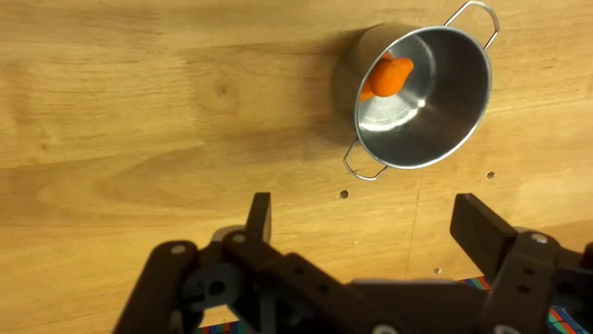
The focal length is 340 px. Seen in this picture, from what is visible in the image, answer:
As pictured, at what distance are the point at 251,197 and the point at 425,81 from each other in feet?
0.60

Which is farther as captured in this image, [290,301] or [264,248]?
[264,248]

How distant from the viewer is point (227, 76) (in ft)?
0.85

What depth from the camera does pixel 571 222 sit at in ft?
1.35

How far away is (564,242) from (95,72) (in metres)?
0.54

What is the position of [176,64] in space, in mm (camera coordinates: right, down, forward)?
(-89, -76, 250)

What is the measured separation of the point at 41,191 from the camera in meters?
0.28

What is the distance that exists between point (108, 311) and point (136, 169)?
17.0cm

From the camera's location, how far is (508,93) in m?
0.31

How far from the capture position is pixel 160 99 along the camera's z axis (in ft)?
0.85

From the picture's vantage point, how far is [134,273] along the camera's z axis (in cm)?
33.1

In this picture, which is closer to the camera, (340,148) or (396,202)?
(340,148)

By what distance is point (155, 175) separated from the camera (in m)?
0.29

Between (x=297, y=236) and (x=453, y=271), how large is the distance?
0.686ft

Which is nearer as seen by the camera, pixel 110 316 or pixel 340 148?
pixel 340 148

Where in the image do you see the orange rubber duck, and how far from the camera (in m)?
[390, 78], 0.231 m

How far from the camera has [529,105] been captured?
32.2 centimetres

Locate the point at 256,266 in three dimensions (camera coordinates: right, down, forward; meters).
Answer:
(-0.012, 0.028, 0.097)
